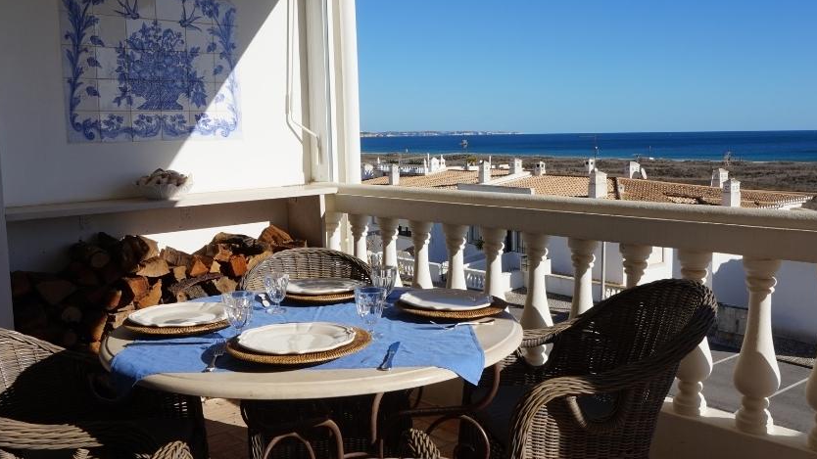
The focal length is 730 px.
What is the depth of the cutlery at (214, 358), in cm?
162.5
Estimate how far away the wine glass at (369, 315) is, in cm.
181.2
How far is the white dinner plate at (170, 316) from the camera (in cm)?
190.3
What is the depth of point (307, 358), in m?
1.532
